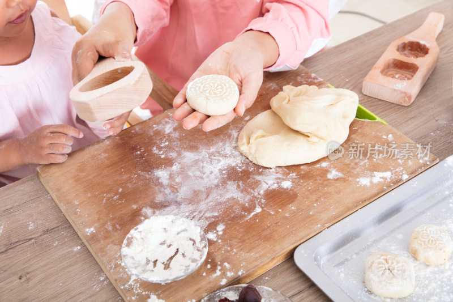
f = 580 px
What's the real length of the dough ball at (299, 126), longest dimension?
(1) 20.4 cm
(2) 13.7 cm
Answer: (1)
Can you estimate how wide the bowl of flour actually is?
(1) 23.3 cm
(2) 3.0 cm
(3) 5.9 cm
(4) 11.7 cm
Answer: (4)
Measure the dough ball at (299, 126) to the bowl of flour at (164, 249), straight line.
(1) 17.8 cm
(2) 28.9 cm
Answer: (2)
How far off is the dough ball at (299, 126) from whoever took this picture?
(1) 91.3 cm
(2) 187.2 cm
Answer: (1)
